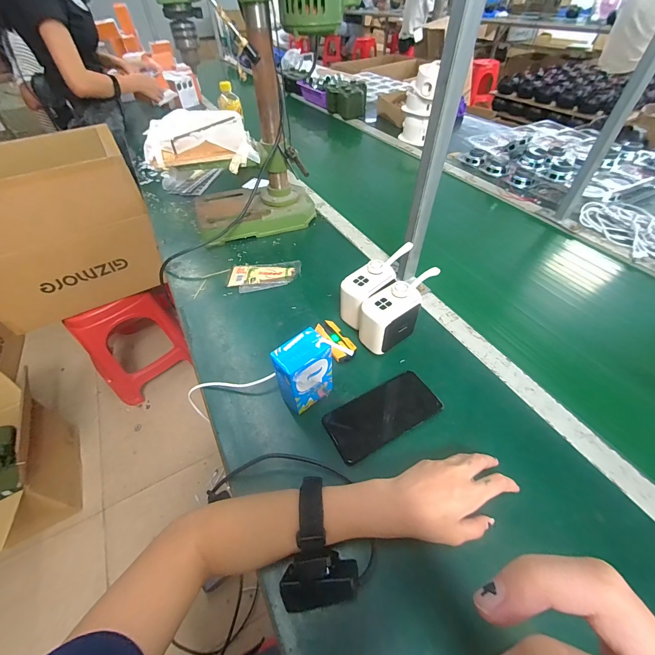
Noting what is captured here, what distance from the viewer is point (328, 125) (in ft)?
4.853

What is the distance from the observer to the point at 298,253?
693 mm

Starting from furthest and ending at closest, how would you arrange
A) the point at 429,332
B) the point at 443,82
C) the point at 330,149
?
the point at 330,149, the point at 429,332, the point at 443,82

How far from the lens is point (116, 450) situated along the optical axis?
1.216 metres

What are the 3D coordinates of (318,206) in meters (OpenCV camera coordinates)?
(-0.025, -0.321, 0.814)

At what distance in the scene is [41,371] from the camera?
157.5 cm

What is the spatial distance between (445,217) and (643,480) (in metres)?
0.974

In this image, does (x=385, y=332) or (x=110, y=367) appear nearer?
(x=385, y=332)

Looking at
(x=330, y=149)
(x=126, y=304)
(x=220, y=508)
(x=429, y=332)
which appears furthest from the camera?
(x=330, y=149)

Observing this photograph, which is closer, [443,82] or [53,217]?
[443,82]

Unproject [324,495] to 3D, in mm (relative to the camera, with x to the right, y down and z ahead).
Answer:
(-3, 172, 314)

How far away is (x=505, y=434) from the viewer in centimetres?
40.2

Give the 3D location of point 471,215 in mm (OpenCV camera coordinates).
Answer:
(494, -382, 1053)

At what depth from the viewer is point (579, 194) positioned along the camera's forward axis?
0.679m

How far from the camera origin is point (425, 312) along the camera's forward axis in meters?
0.547

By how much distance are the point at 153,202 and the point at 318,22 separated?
0.606 metres

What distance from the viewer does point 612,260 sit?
0.659 meters

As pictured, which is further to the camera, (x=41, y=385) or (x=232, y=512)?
(x=41, y=385)

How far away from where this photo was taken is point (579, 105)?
1985mm

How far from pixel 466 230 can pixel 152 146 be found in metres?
0.953

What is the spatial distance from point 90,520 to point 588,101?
11.044ft

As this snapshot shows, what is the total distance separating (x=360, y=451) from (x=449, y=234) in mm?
975

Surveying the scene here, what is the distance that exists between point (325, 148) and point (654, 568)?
1.631 m
